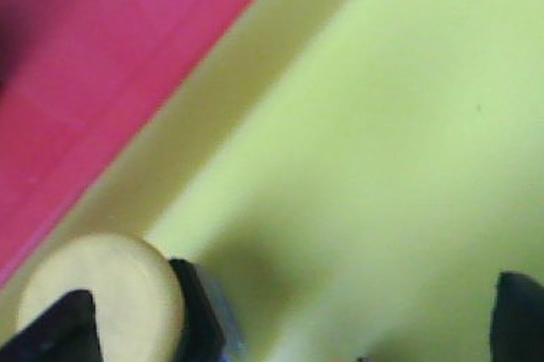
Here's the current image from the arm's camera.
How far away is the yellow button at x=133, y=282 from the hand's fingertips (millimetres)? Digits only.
57
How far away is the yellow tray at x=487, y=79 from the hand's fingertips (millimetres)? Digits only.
143
